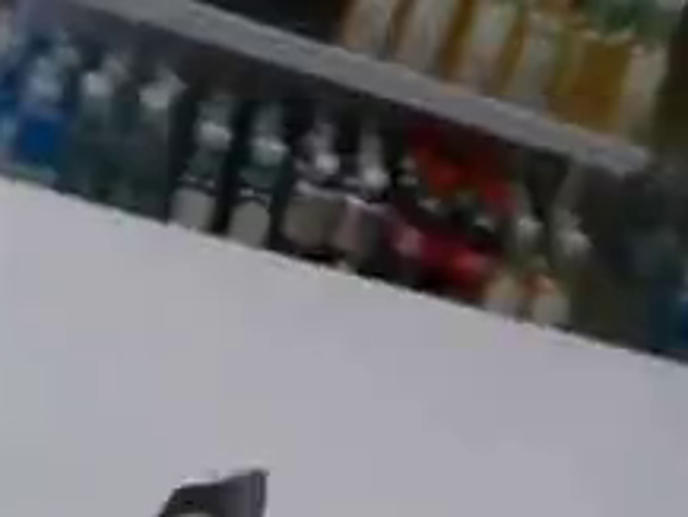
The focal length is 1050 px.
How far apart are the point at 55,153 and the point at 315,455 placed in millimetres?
994

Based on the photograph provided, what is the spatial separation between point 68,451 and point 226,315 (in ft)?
0.442

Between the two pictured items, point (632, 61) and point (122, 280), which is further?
point (632, 61)

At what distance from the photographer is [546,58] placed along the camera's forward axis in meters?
1.309

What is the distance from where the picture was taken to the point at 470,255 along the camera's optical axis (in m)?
1.404

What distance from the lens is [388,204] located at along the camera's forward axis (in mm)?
1386

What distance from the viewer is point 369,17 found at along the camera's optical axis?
1.284 m

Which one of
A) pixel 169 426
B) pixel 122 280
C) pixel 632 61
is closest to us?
pixel 169 426

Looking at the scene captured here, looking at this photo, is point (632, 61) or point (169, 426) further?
point (632, 61)

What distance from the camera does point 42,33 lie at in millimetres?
1462

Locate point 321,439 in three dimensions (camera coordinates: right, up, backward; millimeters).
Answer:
(-8, -76, -445)

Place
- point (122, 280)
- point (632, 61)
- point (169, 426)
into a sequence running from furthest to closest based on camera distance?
point (632, 61) → point (122, 280) → point (169, 426)

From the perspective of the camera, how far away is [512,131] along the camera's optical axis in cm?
131.5

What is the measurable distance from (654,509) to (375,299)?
183mm

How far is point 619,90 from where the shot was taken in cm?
133.0

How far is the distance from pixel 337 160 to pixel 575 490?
0.957 meters

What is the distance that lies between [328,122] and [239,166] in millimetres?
181

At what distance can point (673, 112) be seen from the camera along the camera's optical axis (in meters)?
1.321

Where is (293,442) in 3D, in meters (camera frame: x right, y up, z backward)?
(-0.020, -0.076, -0.437)

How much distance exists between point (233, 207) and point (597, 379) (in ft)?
2.867

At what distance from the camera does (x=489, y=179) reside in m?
1.423

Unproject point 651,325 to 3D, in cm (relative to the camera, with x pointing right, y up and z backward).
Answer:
(40.2, -8.6, -133.6)
